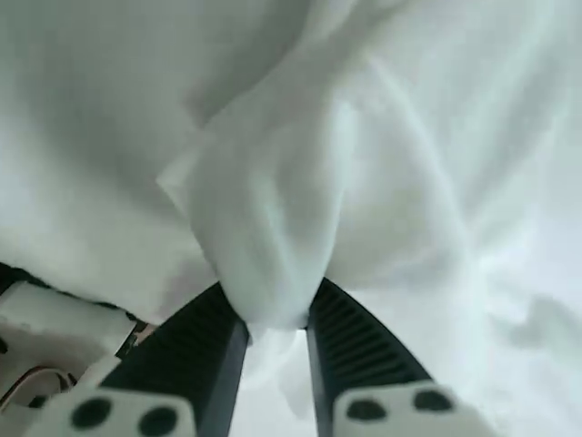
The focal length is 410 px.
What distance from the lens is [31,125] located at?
112 millimetres

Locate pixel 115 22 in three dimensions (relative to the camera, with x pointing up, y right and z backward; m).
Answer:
(0.041, -0.039, -0.087)

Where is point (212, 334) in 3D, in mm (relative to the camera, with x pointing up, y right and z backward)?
(-28, -21, -98)

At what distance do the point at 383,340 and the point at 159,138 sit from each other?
2.99 inches

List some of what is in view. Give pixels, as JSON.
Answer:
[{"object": "white shirt", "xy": [265, 218]}]

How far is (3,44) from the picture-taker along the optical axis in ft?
0.32

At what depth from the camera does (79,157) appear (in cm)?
11.7

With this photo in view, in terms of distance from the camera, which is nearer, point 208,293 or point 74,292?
point 208,293

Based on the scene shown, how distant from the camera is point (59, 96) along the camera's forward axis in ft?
0.34

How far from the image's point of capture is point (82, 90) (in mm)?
101

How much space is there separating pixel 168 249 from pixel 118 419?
7.0 cm

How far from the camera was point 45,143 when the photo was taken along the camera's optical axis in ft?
0.38

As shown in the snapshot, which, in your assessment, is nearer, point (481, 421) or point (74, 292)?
point (481, 421)

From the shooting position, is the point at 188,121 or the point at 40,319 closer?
the point at 188,121

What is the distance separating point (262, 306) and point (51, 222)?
0.08 meters

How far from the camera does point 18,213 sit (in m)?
0.14

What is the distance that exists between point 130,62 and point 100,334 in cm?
10.5

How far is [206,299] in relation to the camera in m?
0.11
